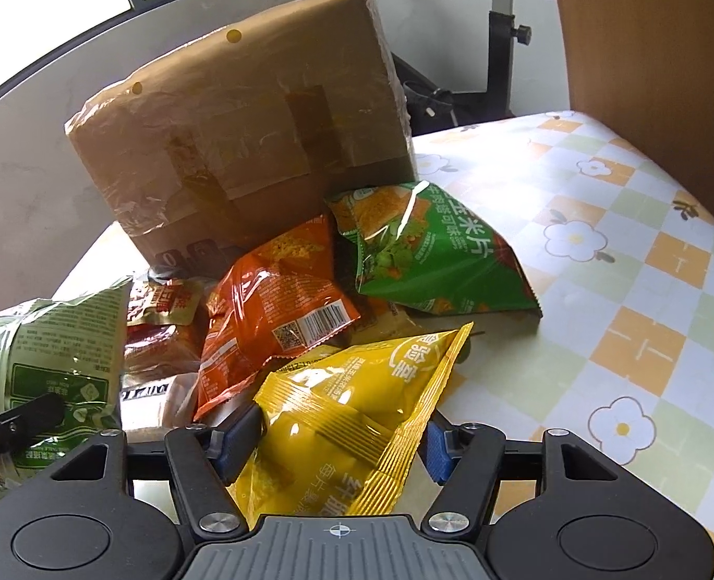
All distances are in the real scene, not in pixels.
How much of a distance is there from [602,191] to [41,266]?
4.613ft

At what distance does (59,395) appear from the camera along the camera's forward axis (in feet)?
0.568

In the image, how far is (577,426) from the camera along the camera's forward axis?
17.9 cm

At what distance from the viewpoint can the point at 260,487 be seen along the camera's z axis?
110mm

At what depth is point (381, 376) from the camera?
0.401ft

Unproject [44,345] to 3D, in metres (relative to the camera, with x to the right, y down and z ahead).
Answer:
(-0.186, 0.029, 0.175)

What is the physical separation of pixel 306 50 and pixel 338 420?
240mm

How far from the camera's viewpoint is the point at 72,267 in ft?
3.402

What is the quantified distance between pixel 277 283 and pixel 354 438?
0.155 meters

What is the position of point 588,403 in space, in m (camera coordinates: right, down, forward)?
(0.133, 0.062, 0.187)

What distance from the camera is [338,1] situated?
0.210 metres

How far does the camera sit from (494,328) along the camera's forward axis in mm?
248

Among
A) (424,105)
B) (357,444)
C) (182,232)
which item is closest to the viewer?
(357,444)

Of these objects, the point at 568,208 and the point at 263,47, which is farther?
the point at 568,208

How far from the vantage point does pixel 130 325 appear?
11.40 inches

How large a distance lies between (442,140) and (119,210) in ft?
1.361

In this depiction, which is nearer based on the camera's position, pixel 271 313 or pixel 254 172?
pixel 271 313

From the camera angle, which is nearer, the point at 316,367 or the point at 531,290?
the point at 316,367

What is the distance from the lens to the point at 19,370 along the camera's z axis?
0.520ft

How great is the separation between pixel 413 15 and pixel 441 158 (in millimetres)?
1066

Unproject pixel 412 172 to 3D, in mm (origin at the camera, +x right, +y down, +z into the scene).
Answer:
(45, -94, 301)

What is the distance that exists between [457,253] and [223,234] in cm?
21.9

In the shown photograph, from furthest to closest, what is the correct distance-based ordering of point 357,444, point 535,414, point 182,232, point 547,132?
1. point 547,132
2. point 182,232
3. point 535,414
4. point 357,444
